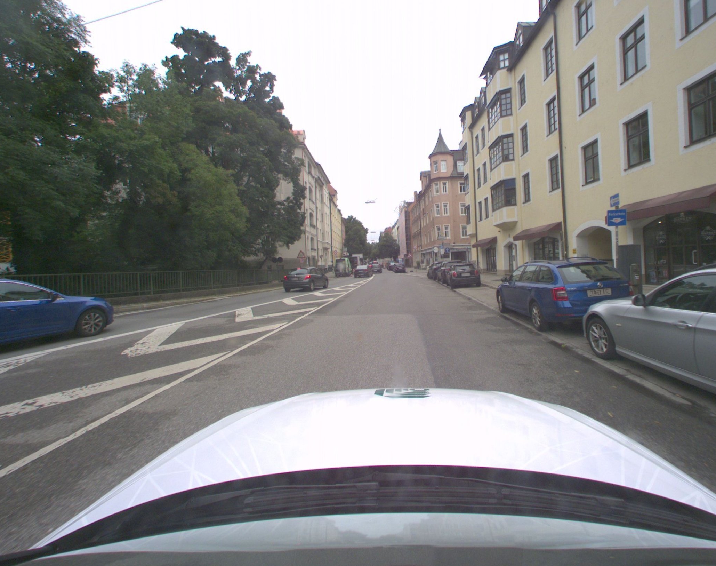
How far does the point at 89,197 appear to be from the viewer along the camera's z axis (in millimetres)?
13866

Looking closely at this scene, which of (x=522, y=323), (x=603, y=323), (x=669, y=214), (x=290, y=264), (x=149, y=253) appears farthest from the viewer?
(x=290, y=264)

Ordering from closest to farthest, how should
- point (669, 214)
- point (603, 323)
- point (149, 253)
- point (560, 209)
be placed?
point (603, 323)
point (669, 214)
point (560, 209)
point (149, 253)

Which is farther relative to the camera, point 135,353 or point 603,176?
point 603,176

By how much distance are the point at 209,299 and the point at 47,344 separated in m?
9.89

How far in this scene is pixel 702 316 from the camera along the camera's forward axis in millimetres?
3028

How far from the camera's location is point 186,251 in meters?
24.3

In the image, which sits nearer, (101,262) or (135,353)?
(135,353)

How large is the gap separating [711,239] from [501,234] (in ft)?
55.3

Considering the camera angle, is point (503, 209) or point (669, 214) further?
point (503, 209)

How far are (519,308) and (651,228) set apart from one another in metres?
8.23

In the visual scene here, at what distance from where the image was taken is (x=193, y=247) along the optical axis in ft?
82.4

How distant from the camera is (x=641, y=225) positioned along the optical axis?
37.7 ft

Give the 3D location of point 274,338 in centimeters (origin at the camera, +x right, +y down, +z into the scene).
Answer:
(-171, 113, 747)

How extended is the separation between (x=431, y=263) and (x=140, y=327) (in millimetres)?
51965

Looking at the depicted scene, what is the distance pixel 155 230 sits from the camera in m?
23.5

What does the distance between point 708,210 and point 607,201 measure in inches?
182

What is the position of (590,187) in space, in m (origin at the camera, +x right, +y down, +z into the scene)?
(10.78, -4.34, 14.15)

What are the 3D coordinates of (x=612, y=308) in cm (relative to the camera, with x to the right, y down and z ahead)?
(362, 37, 442)

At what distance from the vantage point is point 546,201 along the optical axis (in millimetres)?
18358

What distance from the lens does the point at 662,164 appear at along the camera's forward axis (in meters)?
10.2

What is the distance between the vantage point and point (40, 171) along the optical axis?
12.7 metres

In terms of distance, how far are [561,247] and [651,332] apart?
51.0ft
